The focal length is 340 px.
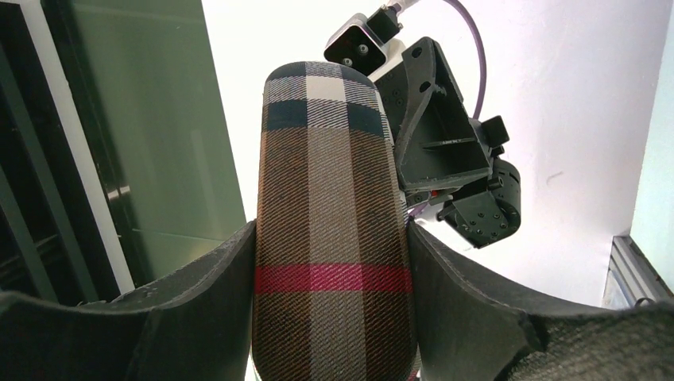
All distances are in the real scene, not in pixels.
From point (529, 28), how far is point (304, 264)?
69.0 cm

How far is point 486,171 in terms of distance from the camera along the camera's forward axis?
0.204m

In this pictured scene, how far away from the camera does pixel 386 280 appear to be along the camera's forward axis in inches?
4.67

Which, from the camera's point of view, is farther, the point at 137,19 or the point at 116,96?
the point at 116,96

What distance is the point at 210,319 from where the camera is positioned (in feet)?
0.265

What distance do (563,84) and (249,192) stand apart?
77.2 centimetres

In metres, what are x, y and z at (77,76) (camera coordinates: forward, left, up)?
(1.596, 1.236, 0.538)

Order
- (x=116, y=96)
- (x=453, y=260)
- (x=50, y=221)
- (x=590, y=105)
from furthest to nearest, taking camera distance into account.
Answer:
(x=50, y=221), (x=116, y=96), (x=590, y=105), (x=453, y=260)

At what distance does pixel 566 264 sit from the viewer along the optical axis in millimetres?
730

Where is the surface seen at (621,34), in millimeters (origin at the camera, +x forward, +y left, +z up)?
(565, -469, 260)

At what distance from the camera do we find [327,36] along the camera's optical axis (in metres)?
0.732

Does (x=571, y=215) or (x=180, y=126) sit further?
(x=180, y=126)

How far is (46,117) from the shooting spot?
5.137 ft

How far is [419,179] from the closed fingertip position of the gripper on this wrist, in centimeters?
5.4

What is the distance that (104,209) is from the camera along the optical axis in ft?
5.781

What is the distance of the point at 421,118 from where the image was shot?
0.206m

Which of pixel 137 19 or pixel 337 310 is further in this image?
pixel 137 19

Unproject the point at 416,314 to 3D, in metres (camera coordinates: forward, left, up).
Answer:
(0.126, -0.028, -0.046)

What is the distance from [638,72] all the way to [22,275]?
7.928ft

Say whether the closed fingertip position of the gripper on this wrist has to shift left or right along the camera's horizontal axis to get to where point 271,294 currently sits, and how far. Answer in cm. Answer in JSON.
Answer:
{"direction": "left", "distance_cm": 2.1}

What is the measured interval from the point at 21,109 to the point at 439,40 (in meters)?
1.866

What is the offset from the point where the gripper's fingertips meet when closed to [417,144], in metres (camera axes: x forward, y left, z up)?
(0.042, -0.045, 0.043)

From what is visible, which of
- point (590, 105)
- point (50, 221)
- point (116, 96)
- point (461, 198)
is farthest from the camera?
point (50, 221)

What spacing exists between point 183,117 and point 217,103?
0.201 m

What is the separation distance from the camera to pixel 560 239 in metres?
0.718

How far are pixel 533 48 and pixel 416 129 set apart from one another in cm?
57.4

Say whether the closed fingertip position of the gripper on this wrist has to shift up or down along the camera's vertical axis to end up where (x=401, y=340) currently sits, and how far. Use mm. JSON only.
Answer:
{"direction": "down", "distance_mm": 33}
